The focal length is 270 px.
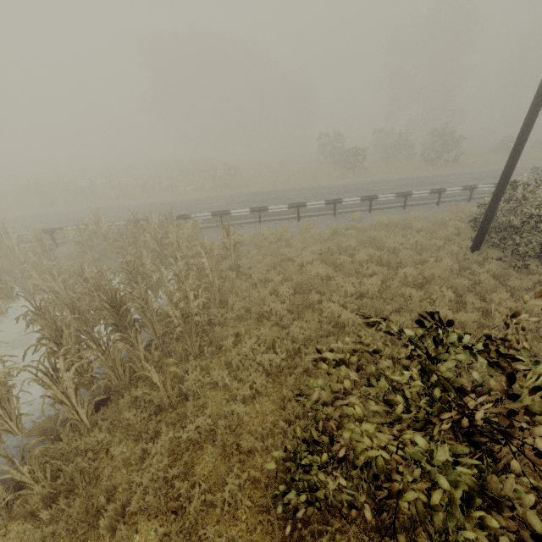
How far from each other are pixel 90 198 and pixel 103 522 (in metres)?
26.1

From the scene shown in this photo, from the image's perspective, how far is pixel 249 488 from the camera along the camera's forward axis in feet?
13.4

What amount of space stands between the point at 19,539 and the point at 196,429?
2666 millimetres

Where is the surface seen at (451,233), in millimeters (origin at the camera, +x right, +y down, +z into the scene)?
(7766, -1619, 11641)

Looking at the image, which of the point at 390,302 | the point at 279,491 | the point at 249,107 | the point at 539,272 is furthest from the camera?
the point at 249,107

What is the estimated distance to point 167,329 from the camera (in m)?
6.91

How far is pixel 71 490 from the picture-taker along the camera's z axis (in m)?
4.28

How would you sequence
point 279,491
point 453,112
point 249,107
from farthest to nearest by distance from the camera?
point 249,107 > point 453,112 > point 279,491

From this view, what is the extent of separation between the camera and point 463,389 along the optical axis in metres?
2.25

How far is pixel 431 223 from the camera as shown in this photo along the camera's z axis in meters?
13.0

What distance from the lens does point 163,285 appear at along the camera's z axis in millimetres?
8531

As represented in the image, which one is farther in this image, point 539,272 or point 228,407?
point 539,272

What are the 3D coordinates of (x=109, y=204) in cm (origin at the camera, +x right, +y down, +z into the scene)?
(-1232, -508, 2070)

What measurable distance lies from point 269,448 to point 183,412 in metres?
1.93

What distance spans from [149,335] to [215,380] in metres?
2.26

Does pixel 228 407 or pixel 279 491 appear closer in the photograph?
pixel 279 491

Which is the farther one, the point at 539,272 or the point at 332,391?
the point at 539,272

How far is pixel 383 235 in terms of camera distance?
1118 cm

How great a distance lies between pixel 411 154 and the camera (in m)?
28.5
